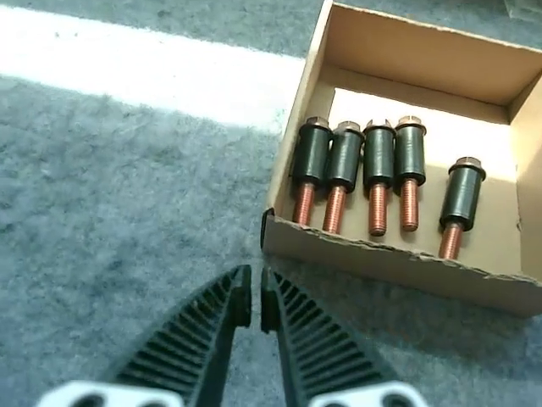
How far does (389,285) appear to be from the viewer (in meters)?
0.203

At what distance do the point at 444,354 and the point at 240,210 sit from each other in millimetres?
128

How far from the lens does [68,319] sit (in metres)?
0.181

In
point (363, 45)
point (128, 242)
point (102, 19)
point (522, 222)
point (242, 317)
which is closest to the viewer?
point (242, 317)

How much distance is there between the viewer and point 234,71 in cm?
26.5

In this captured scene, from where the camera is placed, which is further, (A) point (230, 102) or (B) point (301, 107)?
(A) point (230, 102)

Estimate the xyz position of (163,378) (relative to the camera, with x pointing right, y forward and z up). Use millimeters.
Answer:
(-25, 81, -37)

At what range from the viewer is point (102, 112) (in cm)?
23.8

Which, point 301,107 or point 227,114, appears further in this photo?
point 227,114

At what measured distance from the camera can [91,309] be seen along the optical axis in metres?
0.184

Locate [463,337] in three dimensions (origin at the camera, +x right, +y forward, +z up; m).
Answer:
(0.093, 0.195, -0.068)

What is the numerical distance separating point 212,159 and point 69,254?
9.2cm

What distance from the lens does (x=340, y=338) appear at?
9.4 centimetres

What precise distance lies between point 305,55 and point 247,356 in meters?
0.208

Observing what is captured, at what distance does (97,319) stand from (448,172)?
20.9 cm

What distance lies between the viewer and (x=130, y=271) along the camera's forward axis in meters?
0.194

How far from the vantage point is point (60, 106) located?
0.237 m

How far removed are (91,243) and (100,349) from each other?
0.054m

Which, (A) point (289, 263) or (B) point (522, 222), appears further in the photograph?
(B) point (522, 222)

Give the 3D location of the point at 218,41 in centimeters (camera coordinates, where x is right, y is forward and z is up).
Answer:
(-4.5, 27.7, 11.7)

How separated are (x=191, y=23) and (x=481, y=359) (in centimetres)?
28.3

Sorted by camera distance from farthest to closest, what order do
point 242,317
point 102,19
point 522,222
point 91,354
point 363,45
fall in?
point 102,19 → point 363,45 → point 522,222 → point 91,354 → point 242,317

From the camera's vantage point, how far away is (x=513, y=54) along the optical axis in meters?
0.236
